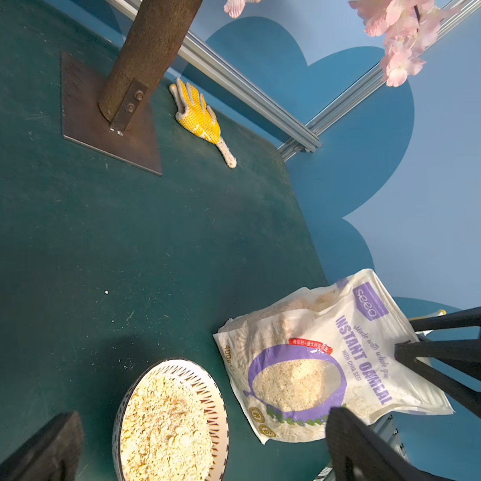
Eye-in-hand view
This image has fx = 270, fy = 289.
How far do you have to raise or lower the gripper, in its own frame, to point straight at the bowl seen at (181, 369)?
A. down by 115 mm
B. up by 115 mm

A. down by 115 mm

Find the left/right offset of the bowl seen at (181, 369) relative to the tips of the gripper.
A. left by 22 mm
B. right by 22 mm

A. left by 22 mm

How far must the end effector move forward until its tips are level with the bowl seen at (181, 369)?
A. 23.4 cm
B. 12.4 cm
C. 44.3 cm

B. 12.4 cm

